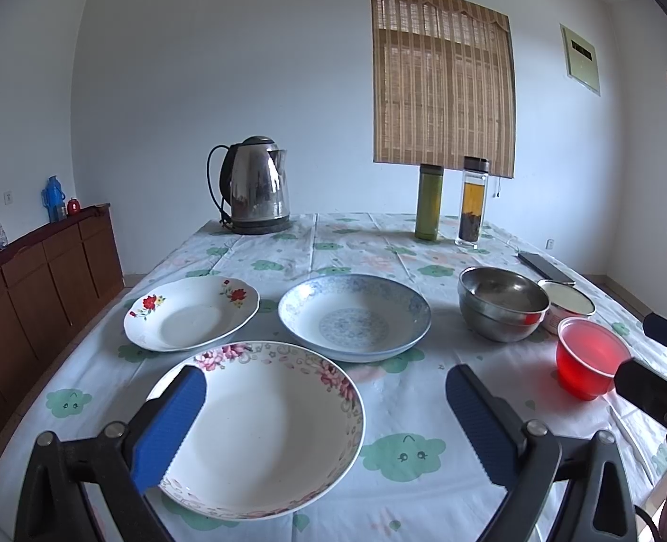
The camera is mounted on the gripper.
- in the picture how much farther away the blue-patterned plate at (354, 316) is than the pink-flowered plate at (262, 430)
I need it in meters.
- About 0.159 meters.
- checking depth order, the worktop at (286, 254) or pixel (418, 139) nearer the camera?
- The worktop at (286, 254).
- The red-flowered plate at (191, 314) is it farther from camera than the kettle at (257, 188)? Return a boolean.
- False
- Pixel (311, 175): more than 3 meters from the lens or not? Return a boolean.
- False
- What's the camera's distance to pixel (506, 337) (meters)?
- About 0.291 meters.
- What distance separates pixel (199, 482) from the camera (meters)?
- About 0.145 meters.
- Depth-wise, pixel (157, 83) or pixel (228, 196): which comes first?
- Pixel (228, 196).
